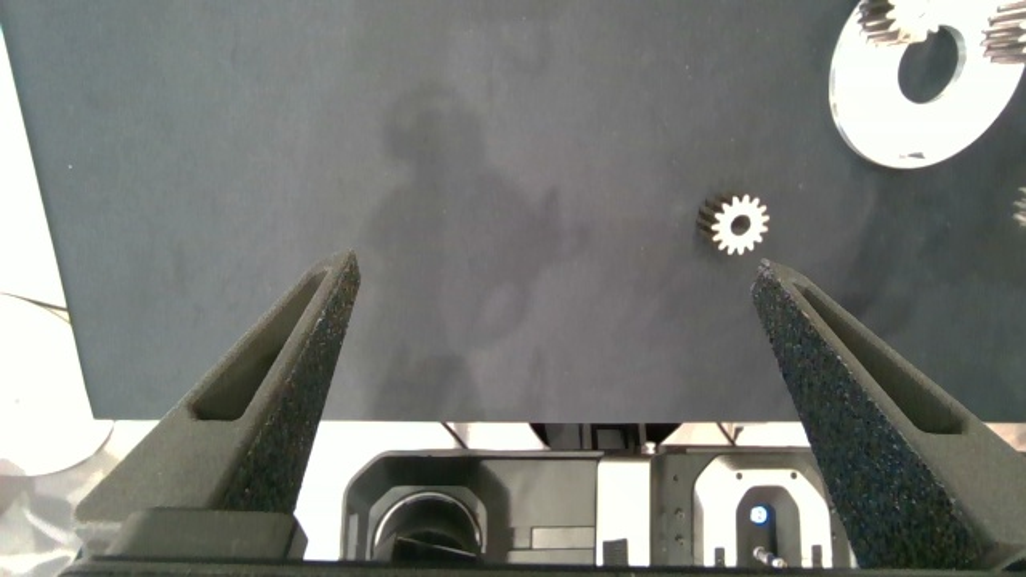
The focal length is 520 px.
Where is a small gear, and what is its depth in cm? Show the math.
Pixel: (731, 215)
Opposite edges: (699, 226), (767, 223)
Apparent size = √((767 - 699)² + (226 - 223)²) = 68 px
True size ≈ 4.5 cm
Distance = focal length × true size / apparent size = 520 × 4.5 / 68 = 34.4 cm
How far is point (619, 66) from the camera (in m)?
0.338
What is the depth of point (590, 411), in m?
0.423
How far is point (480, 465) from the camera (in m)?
0.472
